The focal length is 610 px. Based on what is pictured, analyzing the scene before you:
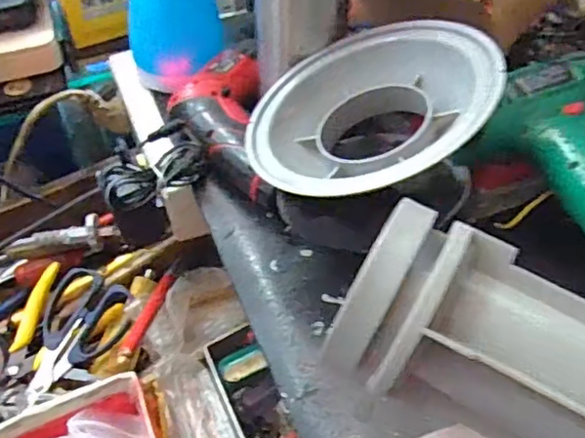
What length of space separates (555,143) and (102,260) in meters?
0.407

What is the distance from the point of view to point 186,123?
47.8 centimetres

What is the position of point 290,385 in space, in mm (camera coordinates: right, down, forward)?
(-2, 100, 360)

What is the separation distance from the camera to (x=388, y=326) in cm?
19.1

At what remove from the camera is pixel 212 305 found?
530 mm

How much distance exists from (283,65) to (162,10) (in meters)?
0.131

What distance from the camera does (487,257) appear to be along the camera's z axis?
213mm

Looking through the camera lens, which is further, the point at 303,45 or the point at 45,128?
the point at 45,128

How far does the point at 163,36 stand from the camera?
0.518 metres

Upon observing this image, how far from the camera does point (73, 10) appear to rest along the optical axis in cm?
59.9

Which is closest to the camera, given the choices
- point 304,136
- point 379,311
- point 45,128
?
point 379,311

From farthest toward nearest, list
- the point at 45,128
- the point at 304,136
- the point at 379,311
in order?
the point at 45,128
the point at 304,136
the point at 379,311

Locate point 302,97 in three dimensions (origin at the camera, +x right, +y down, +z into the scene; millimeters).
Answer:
(5, -83, 421)

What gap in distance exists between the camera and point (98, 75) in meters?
0.663

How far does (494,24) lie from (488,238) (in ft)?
0.857

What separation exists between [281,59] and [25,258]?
335 mm

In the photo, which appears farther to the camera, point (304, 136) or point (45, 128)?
point (45, 128)

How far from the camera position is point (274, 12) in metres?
0.432

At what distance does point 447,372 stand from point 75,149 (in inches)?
22.71

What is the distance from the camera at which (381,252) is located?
19.3cm

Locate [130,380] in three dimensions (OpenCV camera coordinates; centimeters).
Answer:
(-12.7, 12.6, 45.8)

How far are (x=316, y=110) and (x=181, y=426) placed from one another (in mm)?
253
